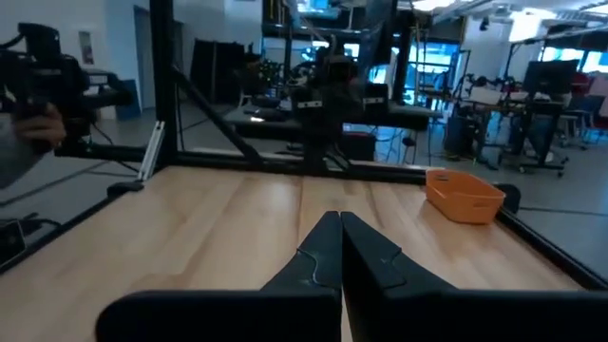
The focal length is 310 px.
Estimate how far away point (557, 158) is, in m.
4.642
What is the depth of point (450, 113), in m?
4.957
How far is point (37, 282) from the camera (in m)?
0.340
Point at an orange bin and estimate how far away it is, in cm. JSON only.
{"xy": [463, 196], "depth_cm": 55.2}
